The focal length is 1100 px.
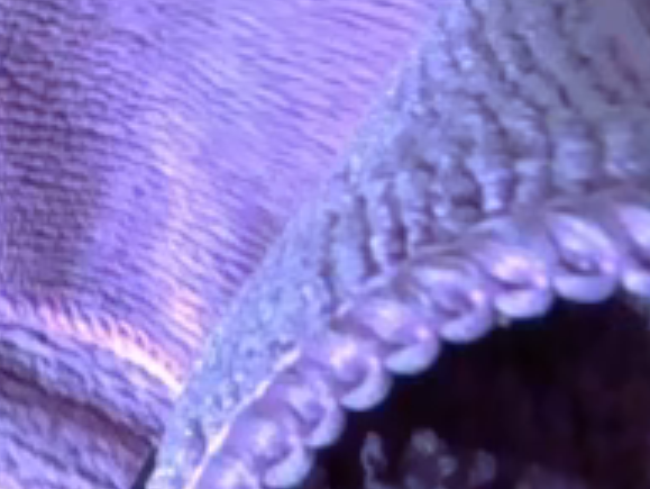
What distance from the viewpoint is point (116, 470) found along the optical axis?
14.5 cm

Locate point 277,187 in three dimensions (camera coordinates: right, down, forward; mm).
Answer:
(-6, -7, 131)

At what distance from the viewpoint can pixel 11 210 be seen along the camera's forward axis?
14.4 cm

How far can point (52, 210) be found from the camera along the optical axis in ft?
0.472

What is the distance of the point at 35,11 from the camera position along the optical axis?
0.444ft

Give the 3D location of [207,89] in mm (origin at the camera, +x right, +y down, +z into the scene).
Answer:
(-15, -19, 133)

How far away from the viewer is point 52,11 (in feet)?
0.443

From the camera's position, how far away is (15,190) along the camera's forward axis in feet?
0.469

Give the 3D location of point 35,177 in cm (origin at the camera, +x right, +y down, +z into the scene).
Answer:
(-3.9, -0.9, 14.3)

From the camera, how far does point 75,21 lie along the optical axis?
13.5 centimetres

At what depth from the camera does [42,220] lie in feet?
0.474

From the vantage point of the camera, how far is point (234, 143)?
13.3 cm
